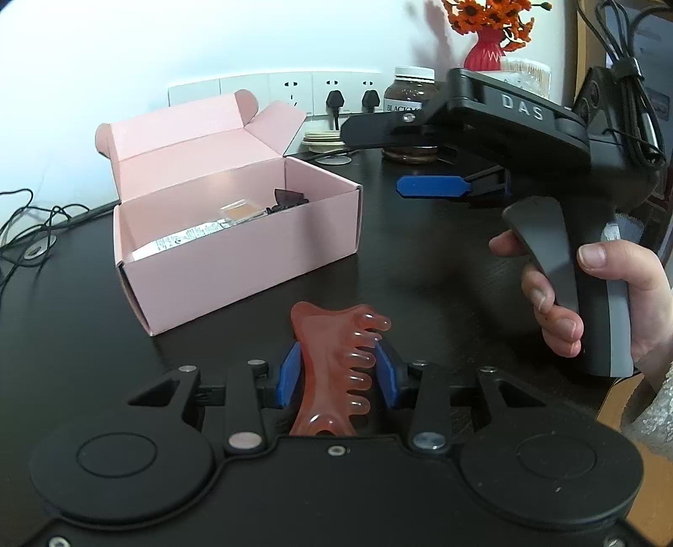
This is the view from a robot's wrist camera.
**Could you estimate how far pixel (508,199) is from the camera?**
around 6.5 in

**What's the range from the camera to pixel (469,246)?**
around 10.6 in

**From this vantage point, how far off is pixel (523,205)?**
around 6.1 in

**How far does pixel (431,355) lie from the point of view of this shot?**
around 6.7 in

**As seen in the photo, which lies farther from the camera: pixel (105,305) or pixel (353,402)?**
pixel (105,305)

